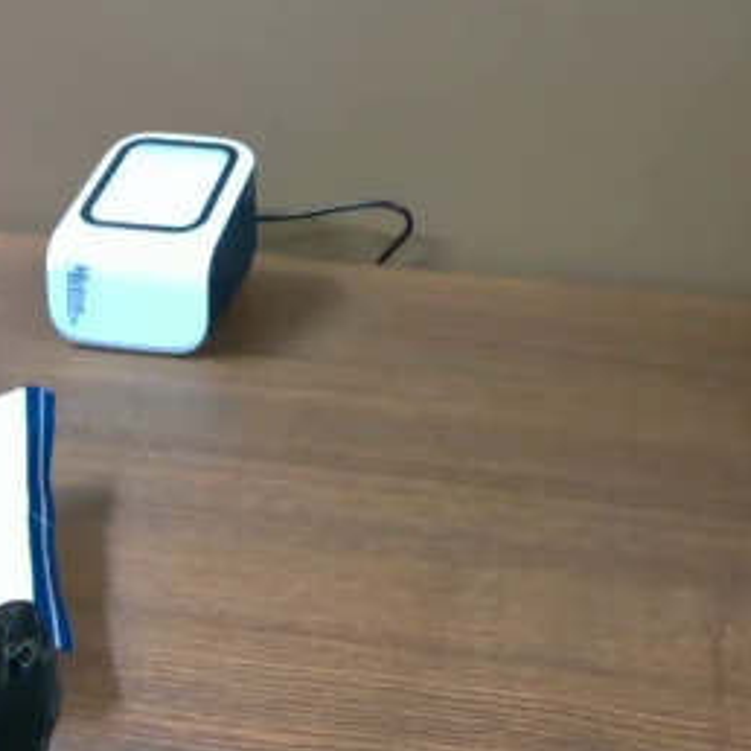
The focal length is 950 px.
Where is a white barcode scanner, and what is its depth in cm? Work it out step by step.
Location: (155, 234)
Edge pixels: (56, 231), (252, 253)
Apparent size = √((252 - 56)² + (253 - 231)²) = 197 px
Physical size ≈ 10.3 cm
Depth = focal length · physical size / apparent size = 950 · 10.3 / 197 = 49.7 cm
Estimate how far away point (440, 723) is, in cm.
30.7
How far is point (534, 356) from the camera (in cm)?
53.4
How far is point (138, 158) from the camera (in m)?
0.545
